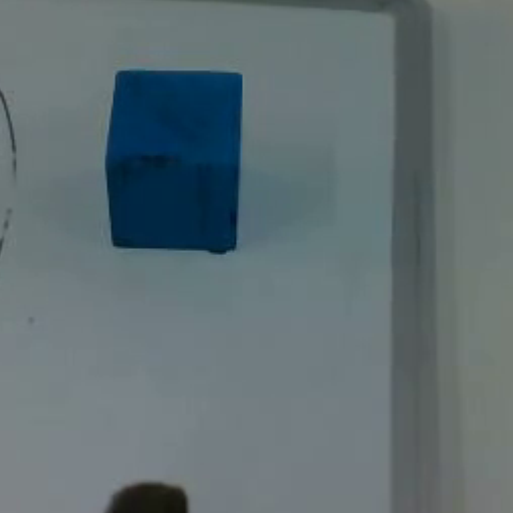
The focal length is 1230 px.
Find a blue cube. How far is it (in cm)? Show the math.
Pixel: (176, 122)
Endpoints: (170, 248), (175, 72)
Size in the image = √((175 - 170)² + (248 - 72)²) = 176 px
True size ≈ 6.8 cm
Depth = focal length × true size / size in the image = 1230 × 6.8 / 176 = 47.5 cm
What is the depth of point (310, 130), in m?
0.53
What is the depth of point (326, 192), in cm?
50.4
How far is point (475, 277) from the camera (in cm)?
47.6
